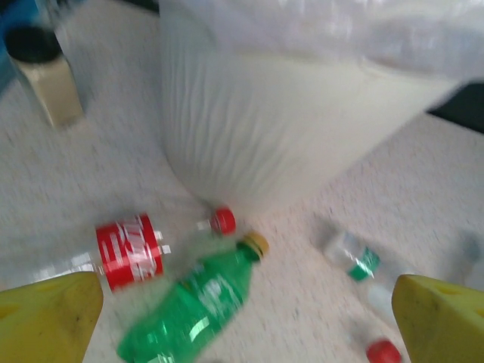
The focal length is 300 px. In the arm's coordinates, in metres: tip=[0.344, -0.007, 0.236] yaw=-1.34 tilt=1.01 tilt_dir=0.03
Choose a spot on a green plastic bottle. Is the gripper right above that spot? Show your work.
Green plastic bottle: at (193, 310)
Going straight down, the gripper lands at: (182, 322)
Error right in the picture: about 0.008 m
Error up in the picture: about 0.009 m
Picture right, in the arm's axes = (cos(yaw), sin(yaw)) = (cos(-1.34), sin(-1.34)) = (0.229, -0.973)
Picture up, in the arm's axes = (-sin(yaw), cos(yaw)) = (0.973, 0.229)
Move = error right * picture right + error up * picture up = 0.008 * (0.229, -0.973) + 0.009 * (0.973, 0.229) = (0.011, -0.006) m
Goal = tip + move = (0.344, -0.007) + (0.011, -0.006) = (0.355, -0.013) m
Distance to move = sqrt(0.011^2 + (-0.006)^2) = 0.013 m
Lined up (within 0.02 m)? 0.013 < 0.02, so yes
